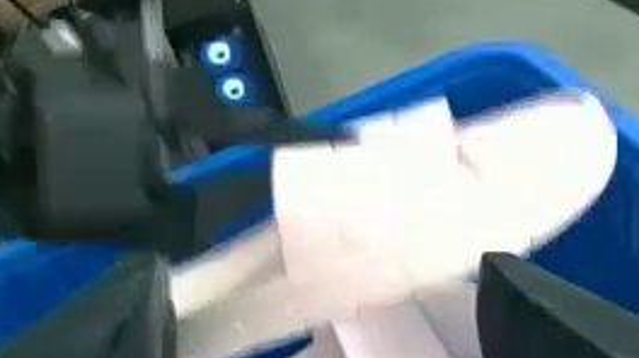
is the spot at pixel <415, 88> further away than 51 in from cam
no
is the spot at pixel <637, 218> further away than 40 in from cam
no
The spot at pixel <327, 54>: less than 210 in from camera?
yes
